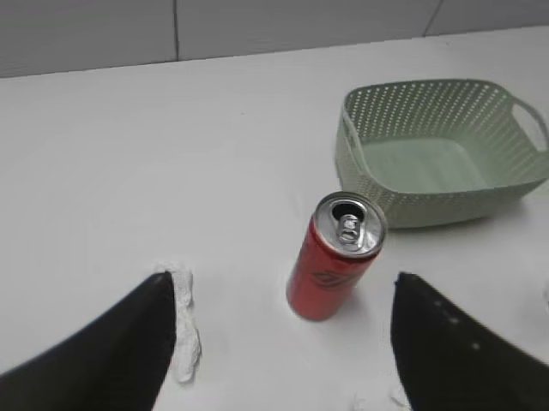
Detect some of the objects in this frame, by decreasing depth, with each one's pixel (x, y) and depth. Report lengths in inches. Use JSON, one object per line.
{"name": "green plastic basket", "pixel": [447, 151], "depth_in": 21.1}
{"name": "red soda can", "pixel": [346, 233], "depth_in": 11.5}

